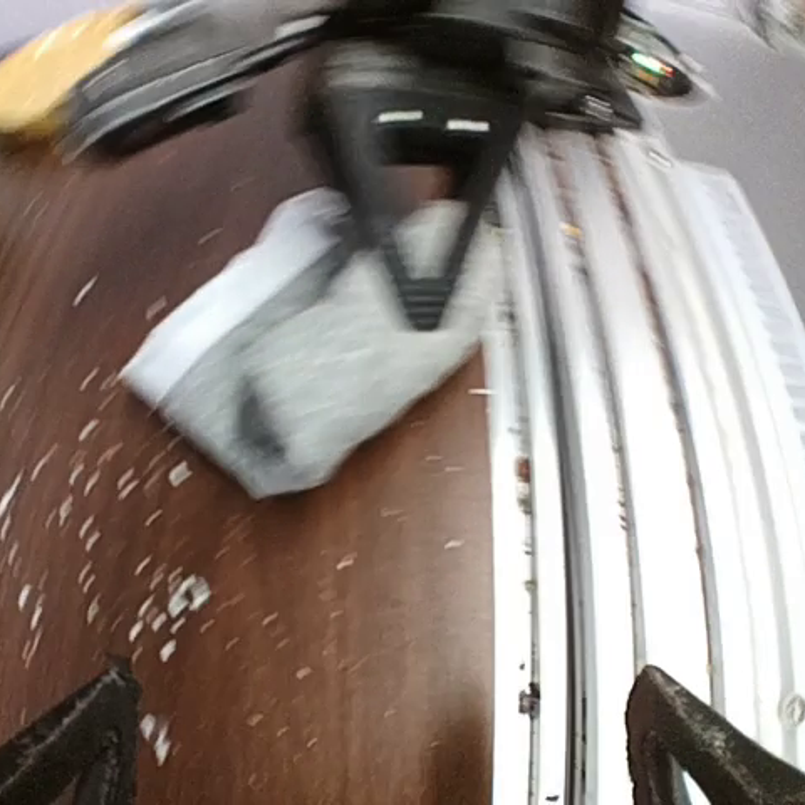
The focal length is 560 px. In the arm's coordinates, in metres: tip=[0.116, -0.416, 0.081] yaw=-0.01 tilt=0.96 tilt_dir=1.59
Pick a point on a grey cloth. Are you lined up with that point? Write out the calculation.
Grey cloth: pixel (292, 359)
Where the gripper would land if lowered vertically: (388, 710)
Gap right in the picture ~ -0.026 m
Gap up in the picture ~ 0.092 m
Picture right, in the arm's axes = (cos(yaw), sin(yaw)) = (cos(-0.01), sin(-0.01)) = (1.000, -0.010)
Picture up, in the arm's axes = (-sin(yaw), cos(yaw)) = (0.010, 1.000)
Move = gap right * picture right + gap up * picture up = -0.026 * (1.000, -0.010) + 0.092 * (0.010, 1.000) = (-0.025, 0.092) m
Target = tip + move = (0.116, -0.416) + (-0.025, 0.092) = (0.091, -0.324) m
Distance to move = sqrt((-0.025)**2 + 0.092**2) = 0.095 m
Lined up (within 0.02 m)? 0.095 >= 0.02, so no
